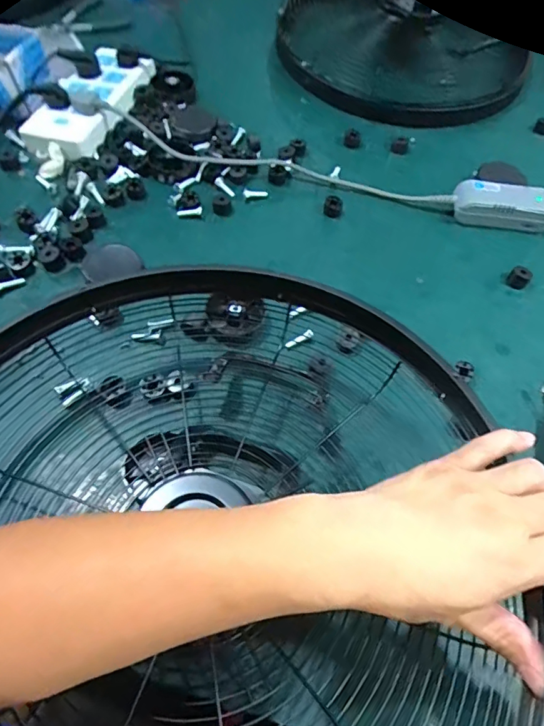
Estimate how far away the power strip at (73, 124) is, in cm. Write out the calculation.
Edge pixels: (116, 49), (30, 152)
Real size ≈ 19.2 cm
Size in pixels = √((116 - 30)² + (152 - 49)²) = 134 px
Focal length ≈ 480 px
Depth = focal length × real size / size in pixels = 480 × 19.2 / 134 = 68.8 cm
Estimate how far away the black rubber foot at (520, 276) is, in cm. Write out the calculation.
Edge pixels: (525, 267), (512, 289)
Real size ≈ 3.2 cm
Size in pixels = √((525 - 512)² + (289 - 267)²) = 26 px
Depth = focal length × real size / size in pixels = 480 × 3.2 / 26 = 59.1 cm
